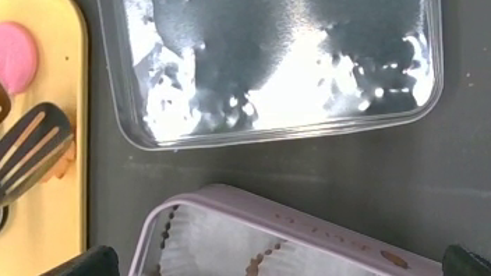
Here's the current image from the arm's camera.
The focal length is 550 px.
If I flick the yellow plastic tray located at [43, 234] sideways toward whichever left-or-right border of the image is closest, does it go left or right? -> Left.
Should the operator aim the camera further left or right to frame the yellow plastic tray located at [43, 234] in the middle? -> Left.
